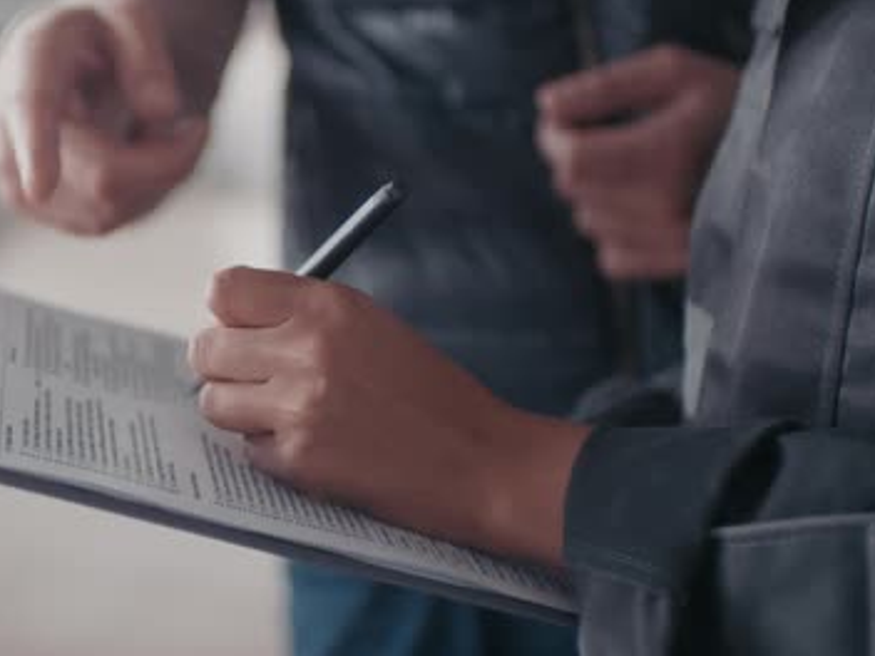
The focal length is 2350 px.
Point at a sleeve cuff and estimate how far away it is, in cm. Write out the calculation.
Position in the image: (652, 500)
Edge pixels: (568, 562), (779, 426)
Span in the image = sqrt((779 - 568)^2 + (562 - 426)^2) = 251 px
Actual span ≈ 8.7 cm
Depth = focal length * actual span / span in the image = 2350 * 8.7 / 251 = 81.5 cm
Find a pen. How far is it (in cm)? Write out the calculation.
Position in the image: (346, 239)
Edge pixels: (192, 393), (398, 185)
Span in the image = sqrt((398 - 192)^2 + (393 - 185)^2) = 293 px
Actual span ≈ 11.3 cm
Depth = focal length * actual span / span in the image = 2350 * 11.3 / 293 = 90.6 cm
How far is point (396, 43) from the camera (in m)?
1.232
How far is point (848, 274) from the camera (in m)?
0.824
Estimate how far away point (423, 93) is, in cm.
123.7
